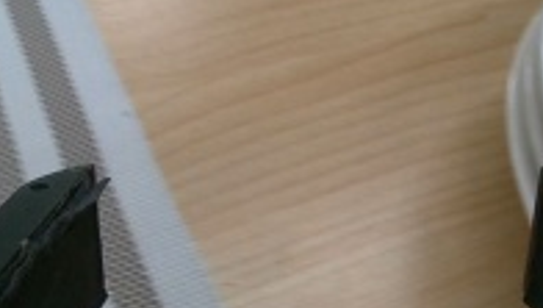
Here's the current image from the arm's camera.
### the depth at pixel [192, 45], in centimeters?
About 21.3 centimeters.

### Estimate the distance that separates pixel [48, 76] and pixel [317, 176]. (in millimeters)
About 93 millimeters.

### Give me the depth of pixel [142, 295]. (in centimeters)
About 15.6 centimeters.

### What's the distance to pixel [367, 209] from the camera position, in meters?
About 0.184 meters.

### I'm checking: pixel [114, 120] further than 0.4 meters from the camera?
No.

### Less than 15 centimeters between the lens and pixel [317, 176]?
No.

